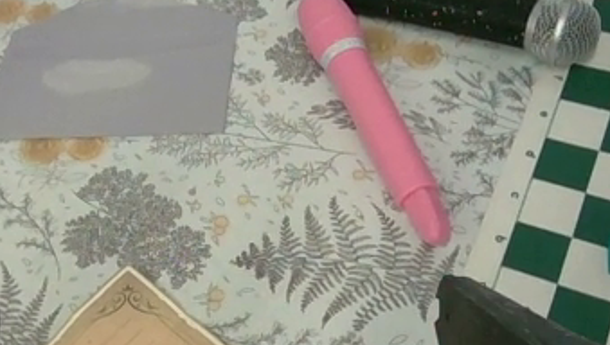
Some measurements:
Input: In the actual world, point [171, 58] is how far from point [126, 247]?
[A] 599 millimeters
[B] 186 millimeters
[C] 1075 millimeters
[D] 334 millimeters
Output: [B]
Input: Report the depth value at point [484, 148].
[A] 1211 millimeters
[B] 590 millimeters
Output: [B]
Input: Relative to the camera, is point [126, 247] nearer than point [162, 72]?
[A] No
[B] Yes
Output: [B]
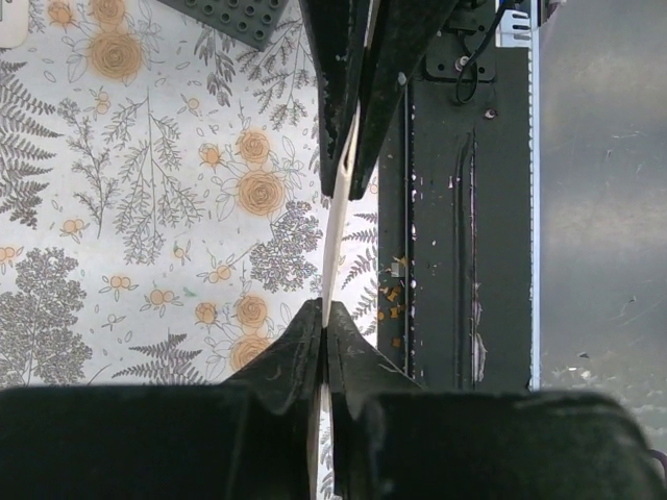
Input: In the actual world, point [435, 122] is how far from point [440, 275]?
[A] 145 millimeters
[B] 51 millimeters
[C] 86 millimeters
[D] 245 millimeters
Output: [A]
Input: Report the depth value at point [440, 275].
[A] 423 millimeters
[B] 236 millimeters
Output: [A]
Input: Relative to the camera, is point [331, 109] nearer than point [495, 151]?
[A] Yes
[B] No
Output: [A]
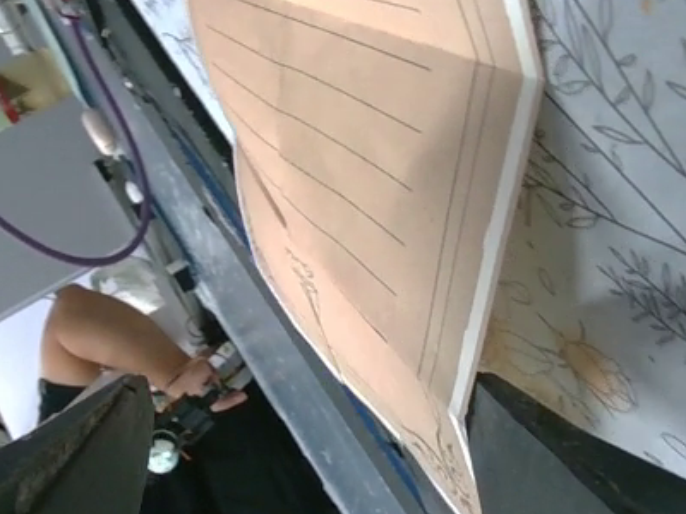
Input: In the actual world, point [434, 211] is how far from point [7, 271]?
[A] 4216 millimeters
[B] 2355 millimeters
Output: [B]
Input: Report the depth value at point [429, 177].
[A] 160 millimeters
[B] 36 millimeters
[C] 76 millimeters
Output: [A]
Input: Relative to the camera, is point [7, 271] nearer than point [484, 35]?
[A] Yes
[B] No
Output: [B]
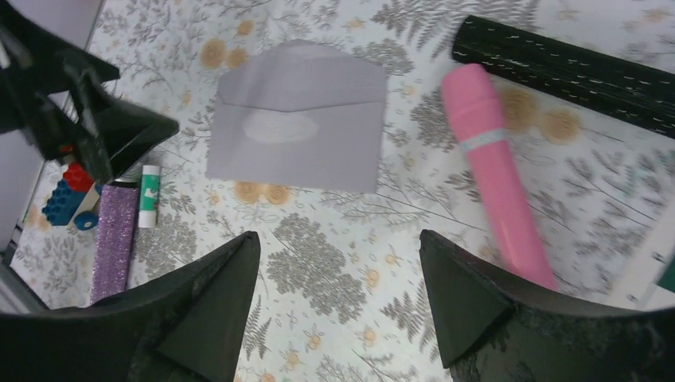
Input: In the actual world, point [328, 288] is how far from point [501, 273]?
[A] 182 millimeters
[B] 116 millimeters
[C] 285 millimeters
[D] 74 millimeters
Output: [C]
Input: Report the depth value at point [70, 160].
[A] 500 millimeters
[B] 255 millimeters
[C] 67 millimeters
[D] 130 millimeters
Output: [B]
Input: Relative to the camera, is point [199, 120] nearer than point [389, 216]?
[A] Yes
[B] No
Output: [B]
